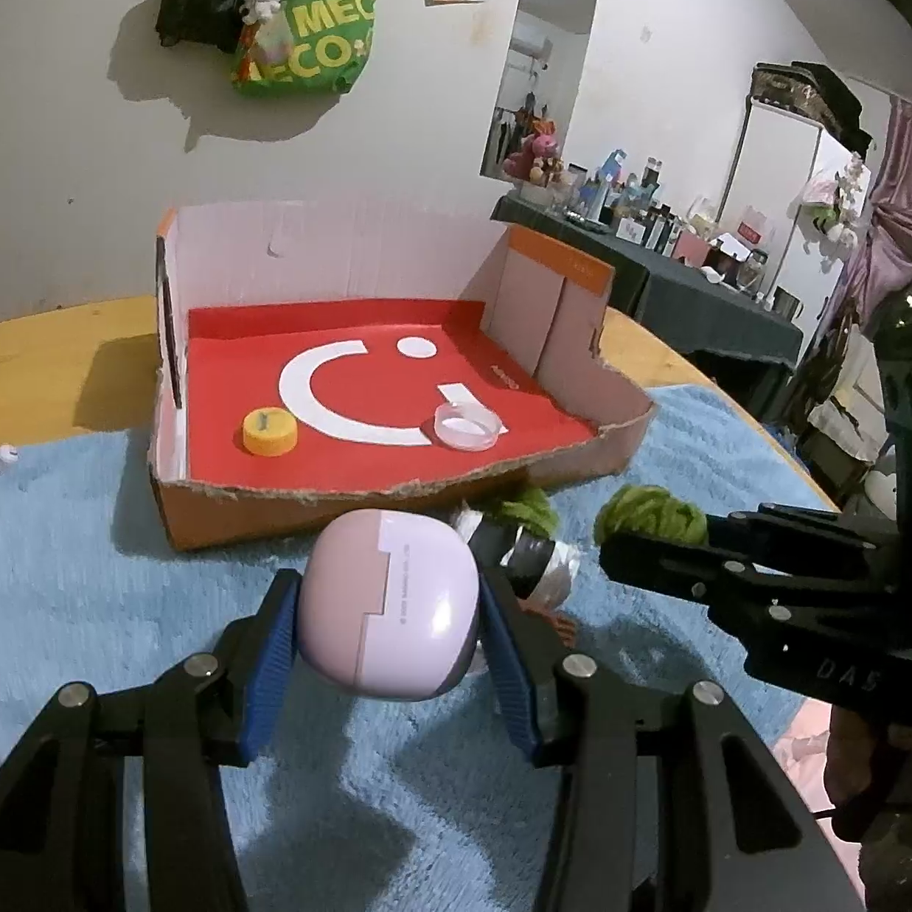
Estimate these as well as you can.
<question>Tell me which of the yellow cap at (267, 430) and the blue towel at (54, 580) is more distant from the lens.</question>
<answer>yellow cap</answer>
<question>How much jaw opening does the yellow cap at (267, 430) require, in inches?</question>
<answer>1.1</answer>
